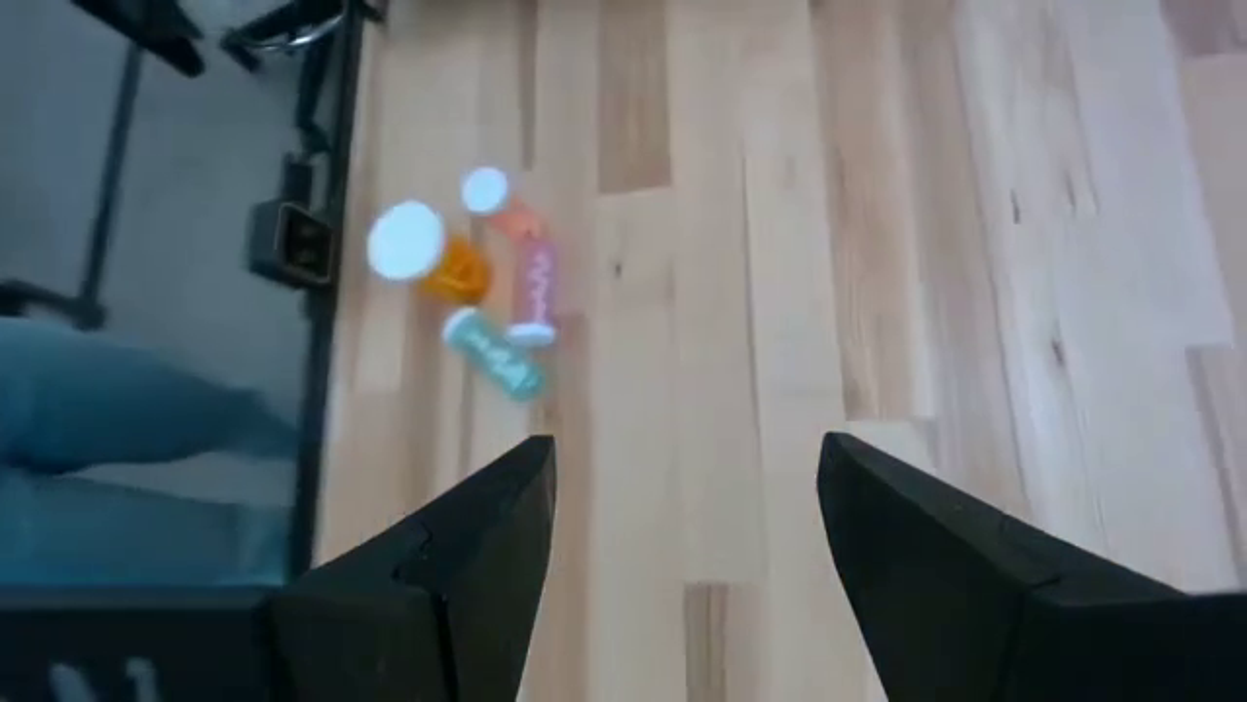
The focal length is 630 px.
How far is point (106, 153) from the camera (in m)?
1.731
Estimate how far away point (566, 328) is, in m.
0.376
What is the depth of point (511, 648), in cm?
8.1
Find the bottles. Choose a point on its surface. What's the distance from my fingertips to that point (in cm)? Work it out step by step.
Where the fingertips would meet: pixel (694, 461), depth ≈ 10.9 cm
Bottles: pixel (460, 270), depth ≈ 36.7 cm
Ahead = object depth - fingertip depth = 36.7 - 10.9 = 25.8 cm
Right of the fingertips ≈ -11.1 cm
Down from the fingertips ≈ -6.8 cm
Total distance = √(ahead² + right² + down²) = √(25.8² + (-11.1)² + (-6.8)²) = 28.9 cm
